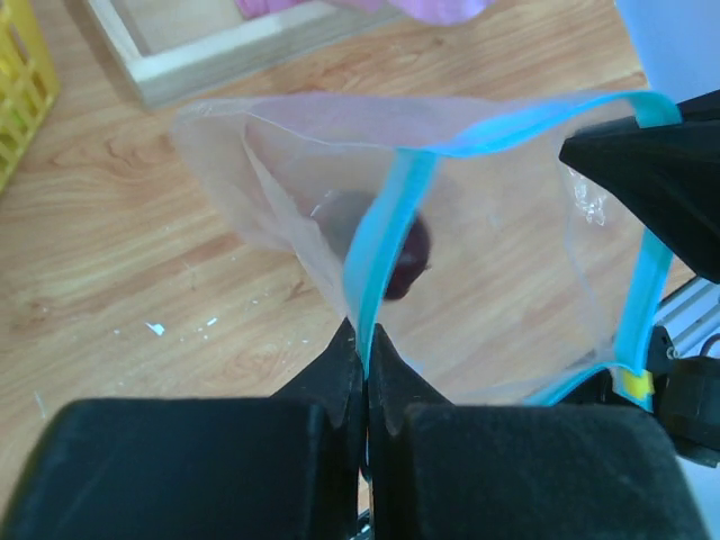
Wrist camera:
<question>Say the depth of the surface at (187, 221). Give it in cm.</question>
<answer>36.0 cm.</answer>
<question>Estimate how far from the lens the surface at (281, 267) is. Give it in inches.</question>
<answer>15.0 in.</answer>
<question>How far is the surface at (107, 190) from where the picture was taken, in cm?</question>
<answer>34.2 cm.</answer>
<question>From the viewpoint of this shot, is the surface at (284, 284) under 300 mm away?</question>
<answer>No.</answer>
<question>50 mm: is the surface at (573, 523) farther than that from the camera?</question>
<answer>No.</answer>
